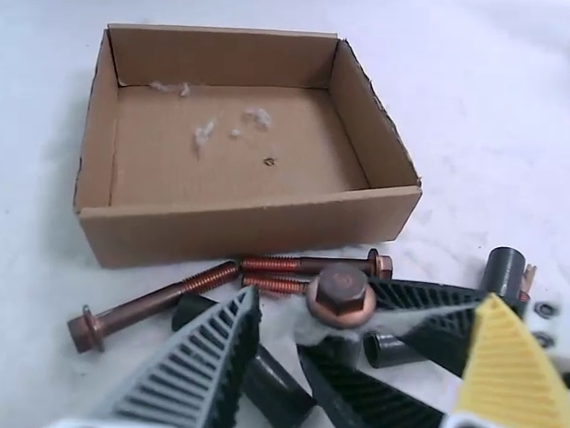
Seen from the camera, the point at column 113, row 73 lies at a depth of 263 mm.
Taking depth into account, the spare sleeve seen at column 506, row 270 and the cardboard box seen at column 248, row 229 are 130 mm apart.
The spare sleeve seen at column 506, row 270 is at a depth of 208 mm.
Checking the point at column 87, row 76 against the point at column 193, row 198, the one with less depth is the point at column 193, row 198.
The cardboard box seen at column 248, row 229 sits 198 mm from the camera.
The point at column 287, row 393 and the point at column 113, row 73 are 217 mm apart.
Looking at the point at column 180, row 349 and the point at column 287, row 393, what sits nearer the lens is the point at column 180, row 349.
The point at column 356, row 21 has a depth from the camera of 351 mm.
